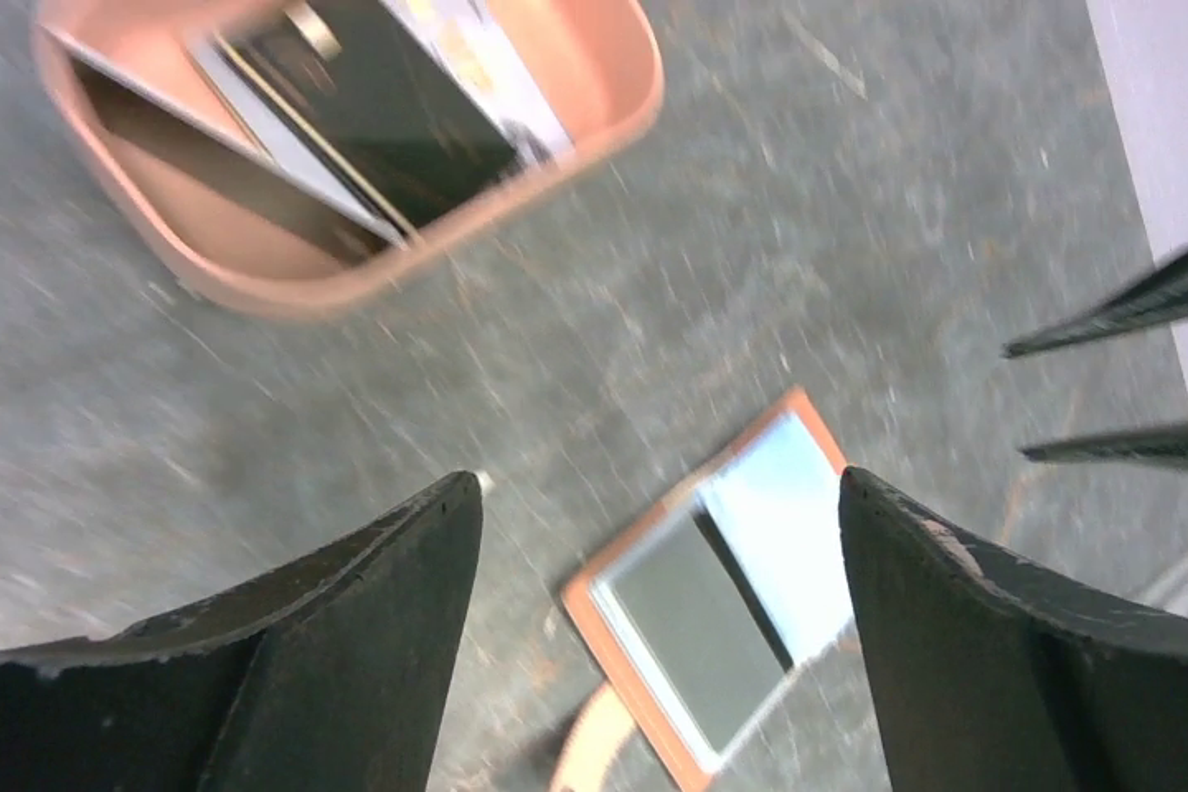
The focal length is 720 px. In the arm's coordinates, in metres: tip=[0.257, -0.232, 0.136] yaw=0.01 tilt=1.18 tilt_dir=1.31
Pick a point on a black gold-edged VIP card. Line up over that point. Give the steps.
Black gold-edged VIP card: pixel (342, 70)
Going straight down, the gripper lands at: (464, 518)
Offset right in the image ≈ -0.058 m
Offset up in the image ≈ 0.145 m
Image right, in the arm's axes = (cos(yaw), sin(yaw)) = (cos(0.01), sin(0.01)) = (1.000, 0.010)
Image up, in the arm's axes = (-sin(yaw), cos(yaw)) = (-0.010, 1.000)
Move = offset right * image right + offset up * image up = -0.058 * (1.000, 0.010) + 0.145 * (-0.010, 1.000) = (-0.059, 0.144) m
Goal = tip + move = (0.257, -0.232) + (-0.059, 0.144) = (0.198, -0.088) m
Length of the move = sqrt((-0.059)^2 + 0.144^2) = 0.156 m
Lined up before the move (within 0.02 m)? 0.156 >= 0.02, so no
